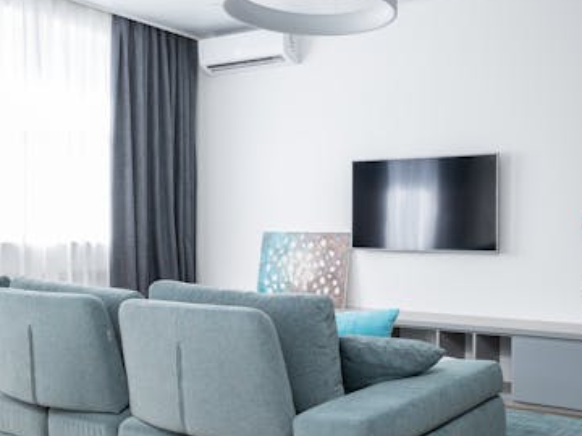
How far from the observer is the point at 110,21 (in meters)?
5.83

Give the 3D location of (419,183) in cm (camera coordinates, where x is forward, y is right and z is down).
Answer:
(512, 89, -24)

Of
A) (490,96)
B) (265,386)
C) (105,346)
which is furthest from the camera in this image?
(490,96)

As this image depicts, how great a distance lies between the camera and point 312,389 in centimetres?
230

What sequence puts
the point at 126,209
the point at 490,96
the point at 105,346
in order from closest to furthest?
1. the point at 105,346
2. the point at 490,96
3. the point at 126,209

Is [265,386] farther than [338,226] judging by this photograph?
No

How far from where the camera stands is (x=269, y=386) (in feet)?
7.01

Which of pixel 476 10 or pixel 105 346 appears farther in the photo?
pixel 476 10

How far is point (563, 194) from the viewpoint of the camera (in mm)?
4561

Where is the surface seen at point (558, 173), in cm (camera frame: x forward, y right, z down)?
(459, 168, -28)

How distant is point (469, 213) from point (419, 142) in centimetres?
65

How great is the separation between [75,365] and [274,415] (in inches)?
34.4

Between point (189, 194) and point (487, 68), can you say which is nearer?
point (487, 68)

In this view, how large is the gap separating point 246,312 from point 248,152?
416 centimetres

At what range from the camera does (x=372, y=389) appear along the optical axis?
7.80ft

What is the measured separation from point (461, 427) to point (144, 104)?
4.22 meters

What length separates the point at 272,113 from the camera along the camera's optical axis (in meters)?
6.07

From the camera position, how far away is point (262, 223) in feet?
20.1

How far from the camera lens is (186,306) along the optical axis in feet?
7.56

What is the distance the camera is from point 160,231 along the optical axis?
20.0 feet

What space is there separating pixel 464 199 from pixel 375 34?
1.42 meters

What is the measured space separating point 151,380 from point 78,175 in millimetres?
3428

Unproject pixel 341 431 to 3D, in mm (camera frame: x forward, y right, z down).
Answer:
(2032, 140, 585)
